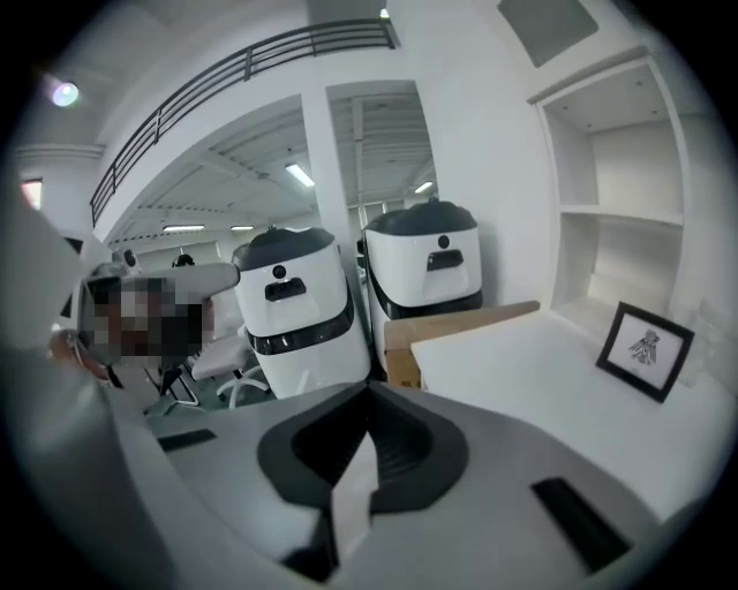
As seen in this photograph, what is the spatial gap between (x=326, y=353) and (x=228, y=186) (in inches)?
147.72

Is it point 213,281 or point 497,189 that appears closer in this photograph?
point 213,281

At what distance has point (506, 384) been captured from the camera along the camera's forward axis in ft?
0.680

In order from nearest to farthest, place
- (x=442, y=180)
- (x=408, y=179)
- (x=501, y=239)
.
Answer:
1. (x=501, y=239)
2. (x=442, y=180)
3. (x=408, y=179)

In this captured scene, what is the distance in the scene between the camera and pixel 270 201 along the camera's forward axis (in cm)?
382.5

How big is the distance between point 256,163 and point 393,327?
3.310 m

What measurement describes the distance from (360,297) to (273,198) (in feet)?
14.457

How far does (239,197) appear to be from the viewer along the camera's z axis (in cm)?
300.1

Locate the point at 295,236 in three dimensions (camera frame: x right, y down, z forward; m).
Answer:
(-0.302, -0.239, 0.646)

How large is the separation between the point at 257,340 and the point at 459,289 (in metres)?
0.937

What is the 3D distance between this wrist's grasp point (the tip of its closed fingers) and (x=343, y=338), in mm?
711

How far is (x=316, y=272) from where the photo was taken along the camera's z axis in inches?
27.31

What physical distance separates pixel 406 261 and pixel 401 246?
6.1 centimetres

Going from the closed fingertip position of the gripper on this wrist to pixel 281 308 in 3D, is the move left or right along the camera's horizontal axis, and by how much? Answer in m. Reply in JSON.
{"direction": "left", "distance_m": 0.370}

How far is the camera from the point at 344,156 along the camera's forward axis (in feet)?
8.160

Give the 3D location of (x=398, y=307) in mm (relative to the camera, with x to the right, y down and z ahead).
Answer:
(117, 48, 731)

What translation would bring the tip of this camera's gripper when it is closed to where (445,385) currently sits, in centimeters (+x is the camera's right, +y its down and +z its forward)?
(12.2, 8.5, 13.2)

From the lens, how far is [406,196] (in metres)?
5.821

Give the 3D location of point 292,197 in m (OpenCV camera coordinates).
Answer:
(-2.106, -2.643, 4.057)

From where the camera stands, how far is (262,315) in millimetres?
664

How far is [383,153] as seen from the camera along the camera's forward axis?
9.410 ft

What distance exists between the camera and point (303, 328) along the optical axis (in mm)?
718

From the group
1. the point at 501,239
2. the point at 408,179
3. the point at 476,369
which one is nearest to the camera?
the point at 476,369

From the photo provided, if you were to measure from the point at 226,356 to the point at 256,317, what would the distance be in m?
0.692

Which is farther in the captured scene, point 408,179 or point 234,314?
point 408,179

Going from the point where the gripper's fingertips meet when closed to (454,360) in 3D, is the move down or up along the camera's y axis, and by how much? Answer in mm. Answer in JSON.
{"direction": "down", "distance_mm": 61}

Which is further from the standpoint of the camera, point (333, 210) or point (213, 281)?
point (333, 210)
